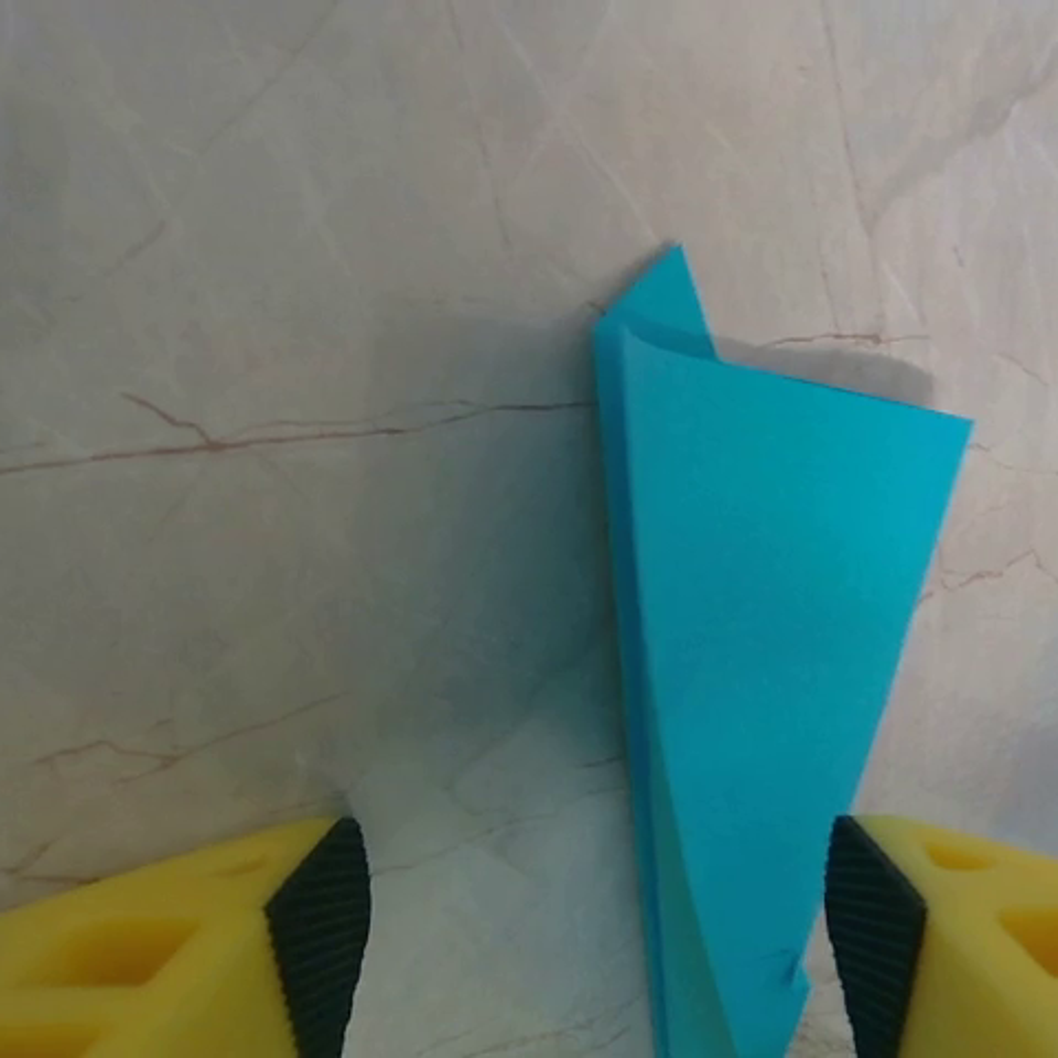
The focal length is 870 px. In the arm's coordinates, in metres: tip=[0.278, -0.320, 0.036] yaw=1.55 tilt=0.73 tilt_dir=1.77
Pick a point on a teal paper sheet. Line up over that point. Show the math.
Teal paper sheet: pixel (779, 505)
Going straight down, the gripper lands at: (499, 789)
Offset right in the image ≈ 0.042 m
Offset up in the image ≈ 0.029 m
Image right, in the arm's axes = (cos(yaw), sin(yaw)) = (cos(1.55), sin(1.55)) = (0.021, 1.000)
Image up, in the arm's axes = (-sin(yaw), cos(yaw)) = (-1.000, 0.021)
Move = offset right · image right + offset up · image up = 0.042 · (0.021, 1.000) + 0.029 · (-1.000, 0.021) = (-0.028, 0.043) m
New position = tip + move = (0.278, -0.320) + (-0.028, 0.043) = (0.250, -0.277) m
Length of the move = √((-0.028)² + 0.043²) = 0.051 m
Lined up already (within 0.02 m)? 0.051 ≥ 0.02, so no
